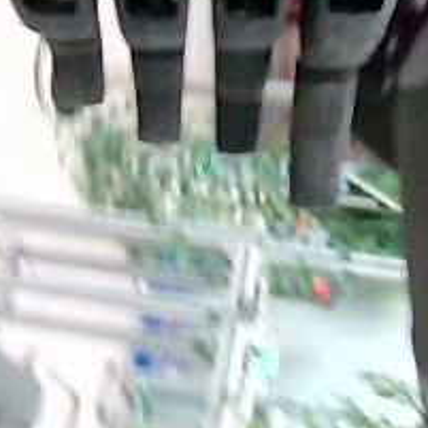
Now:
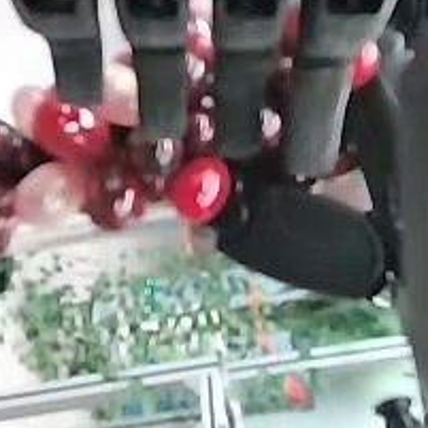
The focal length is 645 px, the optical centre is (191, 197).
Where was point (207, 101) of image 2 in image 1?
out of view
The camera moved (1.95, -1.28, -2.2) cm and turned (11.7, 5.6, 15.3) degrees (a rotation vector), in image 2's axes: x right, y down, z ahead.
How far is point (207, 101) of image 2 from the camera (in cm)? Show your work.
In image 1: out of view, so can't triangulate
Depth by eye ≈ 17.5 cm
